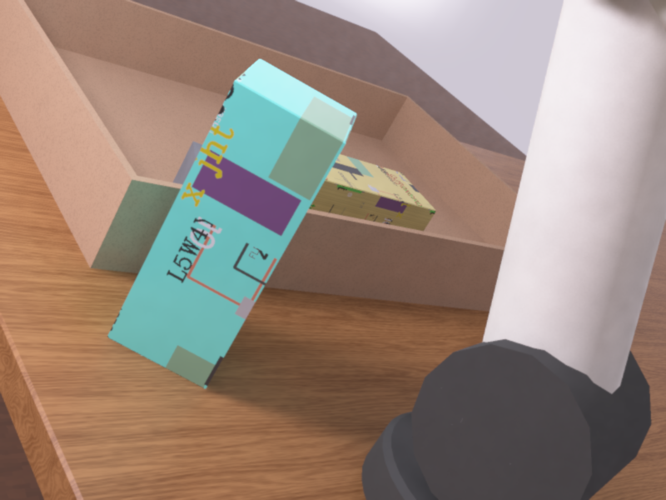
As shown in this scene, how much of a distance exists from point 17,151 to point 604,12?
0.464 m

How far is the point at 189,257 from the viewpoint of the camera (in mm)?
528

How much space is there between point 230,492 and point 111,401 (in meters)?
0.087

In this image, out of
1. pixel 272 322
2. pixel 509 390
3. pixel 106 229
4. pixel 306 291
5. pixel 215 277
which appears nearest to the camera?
pixel 509 390

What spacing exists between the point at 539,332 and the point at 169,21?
0.641 metres

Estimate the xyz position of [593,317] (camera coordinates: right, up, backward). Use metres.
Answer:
(0.144, -0.037, -0.484)

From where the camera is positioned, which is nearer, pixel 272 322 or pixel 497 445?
pixel 497 445

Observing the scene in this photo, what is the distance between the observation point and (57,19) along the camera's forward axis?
90.7 centimetres

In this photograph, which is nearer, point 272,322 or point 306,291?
point 272,322

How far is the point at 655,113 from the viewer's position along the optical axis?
46.2 centimetres

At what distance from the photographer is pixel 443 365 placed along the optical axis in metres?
0.506

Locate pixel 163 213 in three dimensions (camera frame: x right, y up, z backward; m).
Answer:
(-0.119, 0.025, -0.616)

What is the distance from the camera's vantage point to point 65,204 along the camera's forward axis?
2.140 ft

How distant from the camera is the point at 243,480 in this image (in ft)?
1.665

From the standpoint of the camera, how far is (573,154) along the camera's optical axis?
47.5 cm

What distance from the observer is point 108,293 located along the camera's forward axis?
598mm

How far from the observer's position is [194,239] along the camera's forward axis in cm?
52.3

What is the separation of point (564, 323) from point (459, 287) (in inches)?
14.97

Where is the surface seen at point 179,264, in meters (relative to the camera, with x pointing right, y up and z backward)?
(-0.093, -0.009, -0.530)

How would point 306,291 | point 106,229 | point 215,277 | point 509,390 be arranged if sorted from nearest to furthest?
1. point 509,390
2. point 215,277
3. point 106,229
4. point 306,291

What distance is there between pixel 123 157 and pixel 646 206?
343mm

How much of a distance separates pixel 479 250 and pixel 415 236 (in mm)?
94

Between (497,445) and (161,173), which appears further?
(161,173)
